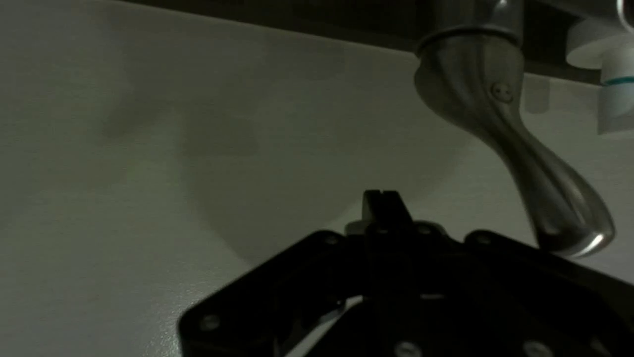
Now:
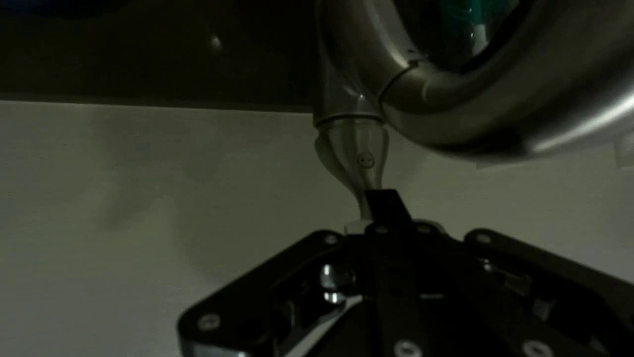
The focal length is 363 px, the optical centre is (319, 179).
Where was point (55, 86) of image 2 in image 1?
out of view
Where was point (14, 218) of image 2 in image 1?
[7, 135]
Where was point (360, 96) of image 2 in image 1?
[501, 1]
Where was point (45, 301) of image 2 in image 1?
[42, 241]
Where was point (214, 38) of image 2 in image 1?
out of view
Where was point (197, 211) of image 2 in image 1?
[232, 152]
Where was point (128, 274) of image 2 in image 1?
[144, 219]
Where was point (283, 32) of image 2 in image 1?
out of view
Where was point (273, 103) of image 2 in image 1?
[336, 27]
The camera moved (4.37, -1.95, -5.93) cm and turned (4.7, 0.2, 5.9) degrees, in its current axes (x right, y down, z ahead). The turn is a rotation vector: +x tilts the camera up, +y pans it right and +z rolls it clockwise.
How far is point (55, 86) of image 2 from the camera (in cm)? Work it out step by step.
Same point in image 1: out of view, so can't triangulate
Depth by eye ≈ 29.7 cm
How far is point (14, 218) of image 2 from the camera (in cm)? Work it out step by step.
Same point in image 1: (7, 135)
Lens distortion: small
With the camera's turn undone = (7, 135) rotated by (-4.7, -0.2, -5.9) degrees = (4, 197)
Parallax in y = 197 - 218 = -21 px
Pixels from centre = 197 - 179 = 18 px
Depth = (focal length × move down - pixels from centre × move ahead) / parallax = (363 × (-1.95) - 18 × (-5.93)) / (-21) = (-707.85 - (-106.74)) / (-21) = -601.11 / (-21) = 28.6 cm
